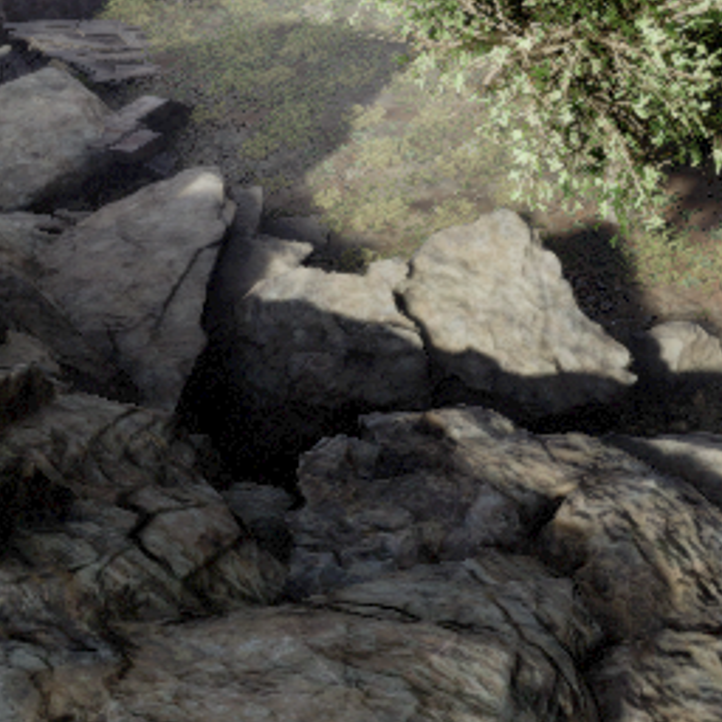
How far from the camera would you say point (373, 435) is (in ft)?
25.3

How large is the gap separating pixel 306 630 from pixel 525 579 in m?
1.57

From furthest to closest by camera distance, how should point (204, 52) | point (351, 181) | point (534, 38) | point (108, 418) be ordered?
point (204, 52) → point (351, 181) → point (108, 418) → point (534, 38)

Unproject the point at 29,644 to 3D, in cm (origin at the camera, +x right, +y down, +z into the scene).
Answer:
(-142, 120, 458)

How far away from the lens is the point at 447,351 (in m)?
11.0

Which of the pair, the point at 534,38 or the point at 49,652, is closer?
the point at 49,652

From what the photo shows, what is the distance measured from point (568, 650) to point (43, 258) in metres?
11.6

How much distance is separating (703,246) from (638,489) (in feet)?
28.4

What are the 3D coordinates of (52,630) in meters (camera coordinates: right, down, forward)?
(-1.38, 1.19, 4.76)

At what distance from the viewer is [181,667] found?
4.46 metres

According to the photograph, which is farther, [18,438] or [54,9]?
[54,9]

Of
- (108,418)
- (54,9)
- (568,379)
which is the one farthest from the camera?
(54,9)

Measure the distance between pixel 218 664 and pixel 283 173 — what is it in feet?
50.2

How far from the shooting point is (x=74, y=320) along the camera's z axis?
12.5 meters

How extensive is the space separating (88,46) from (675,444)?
868 inches

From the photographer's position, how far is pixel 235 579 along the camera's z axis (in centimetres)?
559

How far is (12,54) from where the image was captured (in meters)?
25.7

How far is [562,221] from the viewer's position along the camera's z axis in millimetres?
15321

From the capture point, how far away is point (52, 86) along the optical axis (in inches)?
806

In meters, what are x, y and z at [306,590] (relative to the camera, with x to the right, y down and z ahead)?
(-0.26, 1.26, 5.59)

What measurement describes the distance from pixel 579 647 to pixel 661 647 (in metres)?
0.59

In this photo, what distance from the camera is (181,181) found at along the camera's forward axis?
16.2m

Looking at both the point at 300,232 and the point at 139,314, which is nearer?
the point at 139,314
